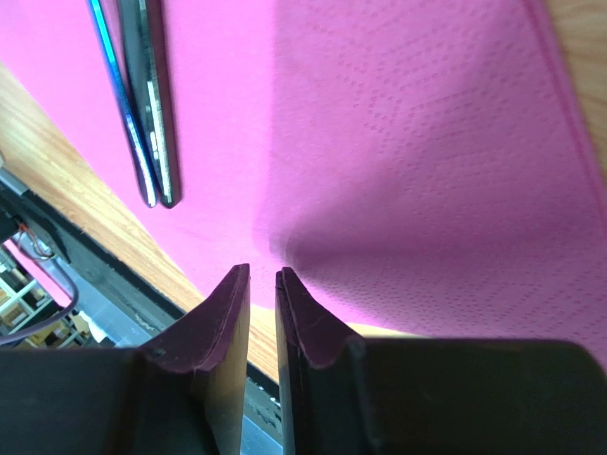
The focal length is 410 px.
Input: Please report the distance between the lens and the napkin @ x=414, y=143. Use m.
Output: 0.087
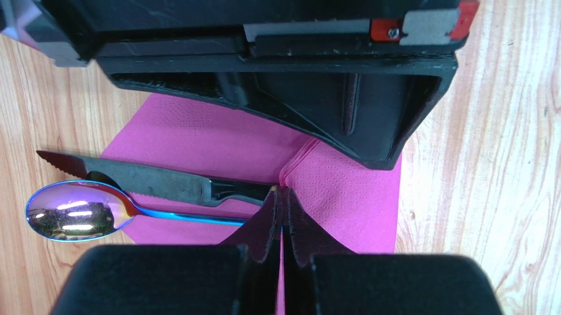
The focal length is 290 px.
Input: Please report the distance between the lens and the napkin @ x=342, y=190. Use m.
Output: 0.166
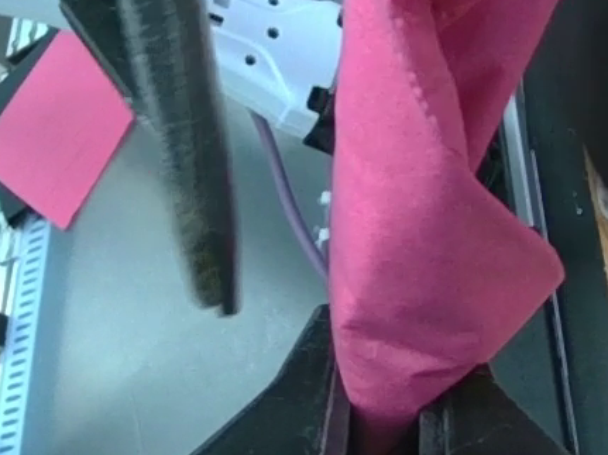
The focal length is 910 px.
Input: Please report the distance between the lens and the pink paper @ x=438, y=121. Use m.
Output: 0.094
